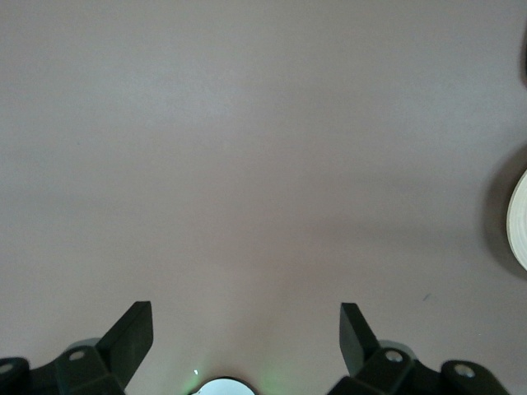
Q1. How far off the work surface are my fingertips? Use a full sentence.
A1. The fingertips are 45.1 centimetres off the work surface.

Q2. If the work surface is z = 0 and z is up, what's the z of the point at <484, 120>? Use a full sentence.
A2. Relative to the work surface, the height of the point at <484, 120> is 0.0 centimetres.

